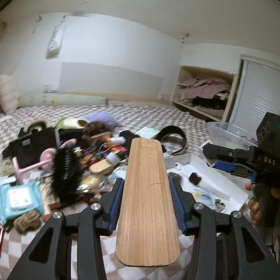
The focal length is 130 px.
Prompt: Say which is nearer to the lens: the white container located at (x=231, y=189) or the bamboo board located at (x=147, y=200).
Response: The bamboo board

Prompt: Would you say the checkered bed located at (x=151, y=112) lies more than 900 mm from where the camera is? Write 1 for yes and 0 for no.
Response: 1

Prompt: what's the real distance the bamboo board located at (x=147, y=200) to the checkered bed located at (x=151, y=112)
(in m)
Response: 1.180 m

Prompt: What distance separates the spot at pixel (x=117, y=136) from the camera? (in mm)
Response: 673 mm

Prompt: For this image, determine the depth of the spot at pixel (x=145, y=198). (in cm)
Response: 10.0 cm

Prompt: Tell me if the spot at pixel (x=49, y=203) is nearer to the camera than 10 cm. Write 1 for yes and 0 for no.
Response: 0

